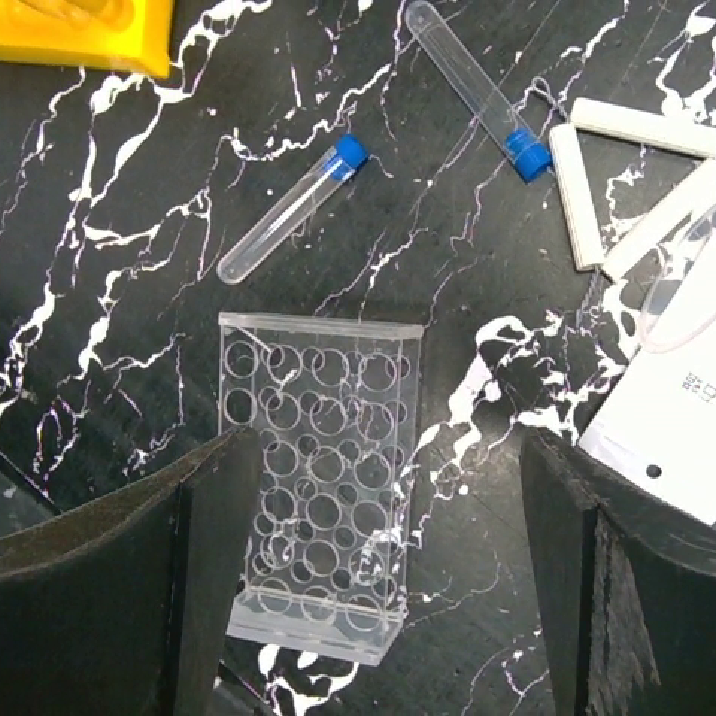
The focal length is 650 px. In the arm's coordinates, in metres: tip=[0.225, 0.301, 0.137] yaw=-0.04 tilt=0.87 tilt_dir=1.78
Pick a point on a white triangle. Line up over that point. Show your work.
White triangle: pixel (578, 199)
Spot straight below the gripper: (482, 396)
Gap right in the image ~ 0.039 m
Gap up in the image ~ 0.076 m
Image right, in the arm's axes = (cos(yaw), sin(yaw)) = (cos(-0.04), sin(-0.04)) = (0.999, -0.040)
Image up, in the arm's axes = (-sin(yaw), cos(yaw)) = (0.040, 0.999)
Move = gap right * image right + gap up * image up = 0.039 * (0.999, -0.040) + 0.076 * (0.040, 0.999) = (0.042, 0.074) m
New position = tip + move = (0.225, 0.301) + (0.042, 0.074) = (0.267, 0.375) m
Length of the move = sqrt(0.042**2 + 0.074**2) = 0.085 m
Lined up before moving (within 0.02 m)? 0.085 >= 0.02, so no
